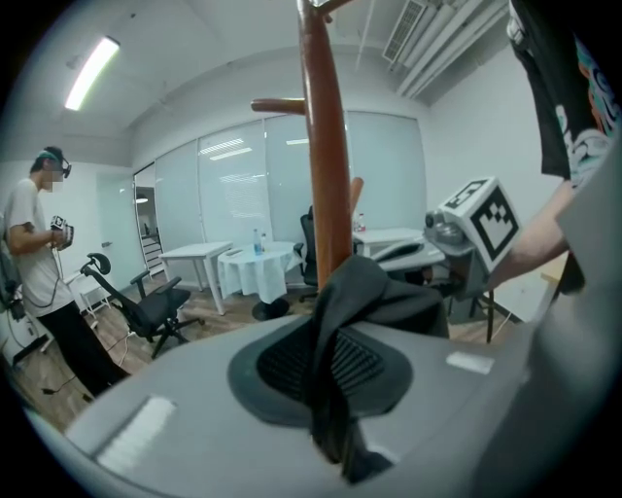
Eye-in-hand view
How far off is the point at (x=198, y=212) from whoever took this picture (m)? Answer: 1.85
Can you tell how far the point at (x=295, y=222) is from the camera (m)? Answer: 1.90
When you look at this picture and think about how far things are from the camera, which would you say is nearer, the point at (x=192, y=240) or the point at (x=296, y=137)? Answer: point at (x=296, y=137)
